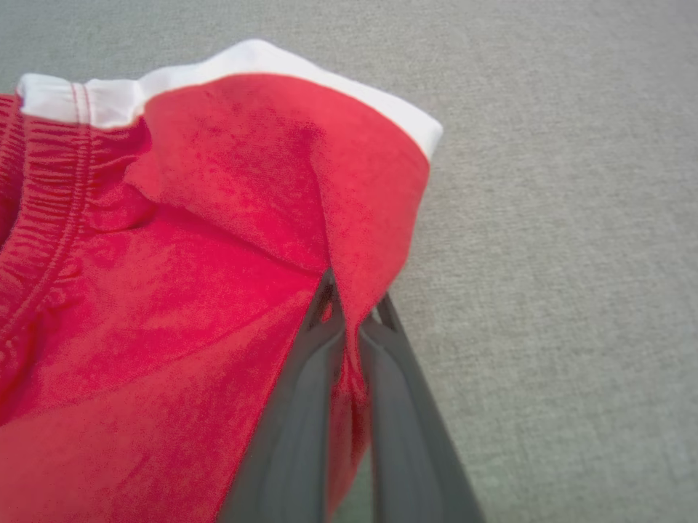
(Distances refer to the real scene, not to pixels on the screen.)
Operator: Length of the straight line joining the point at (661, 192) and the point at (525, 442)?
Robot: around 0.122 metres
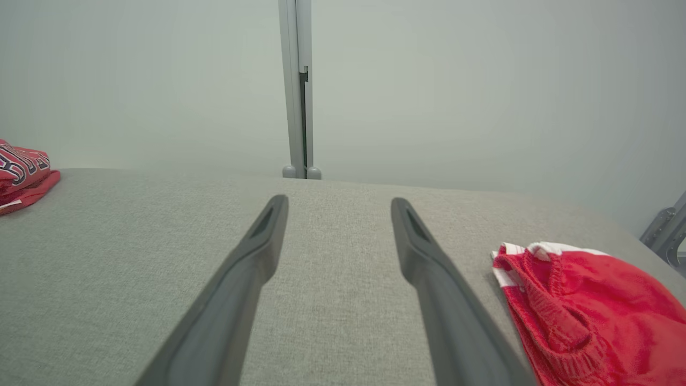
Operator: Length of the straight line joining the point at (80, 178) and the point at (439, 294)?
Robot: around 0.590 metres
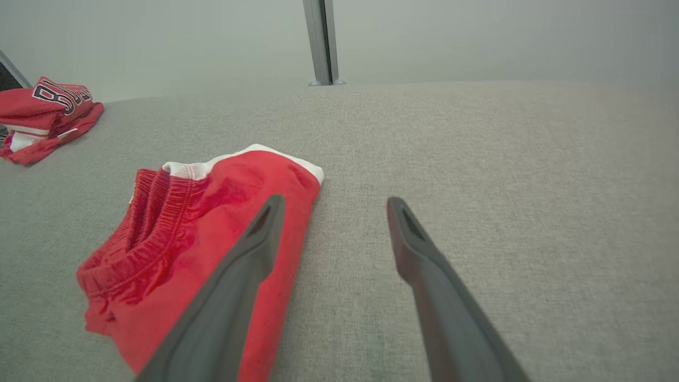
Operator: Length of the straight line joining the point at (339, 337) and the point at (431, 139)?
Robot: around 0.210 metres
